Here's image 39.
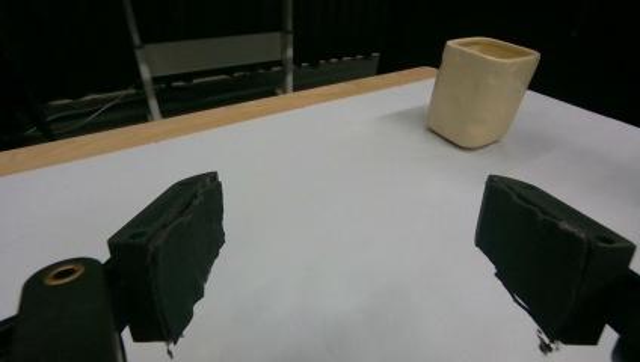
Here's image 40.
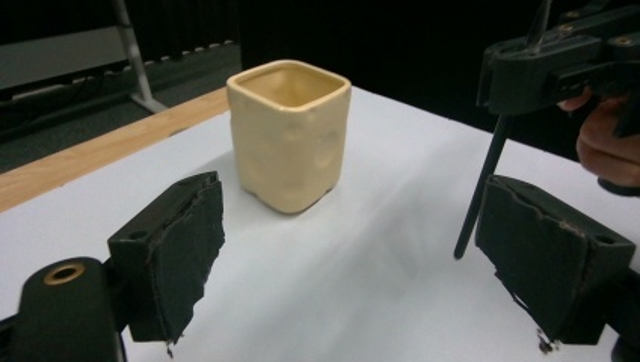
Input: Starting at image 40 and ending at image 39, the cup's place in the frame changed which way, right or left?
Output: right
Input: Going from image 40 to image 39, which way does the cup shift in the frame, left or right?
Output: right
